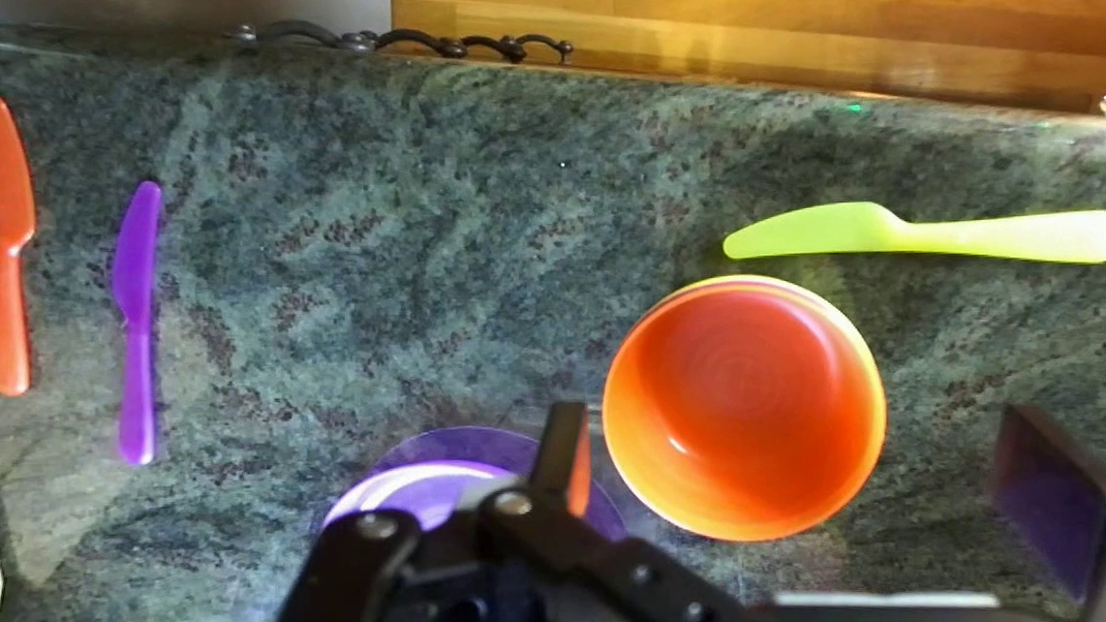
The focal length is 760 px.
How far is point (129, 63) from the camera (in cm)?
37.4
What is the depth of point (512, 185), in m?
0.368
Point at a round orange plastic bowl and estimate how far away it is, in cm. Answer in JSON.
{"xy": [744, 393], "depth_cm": 37.6}
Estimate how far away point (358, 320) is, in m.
0.406
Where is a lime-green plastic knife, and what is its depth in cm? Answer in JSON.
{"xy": [835, 227], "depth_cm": 34.8}
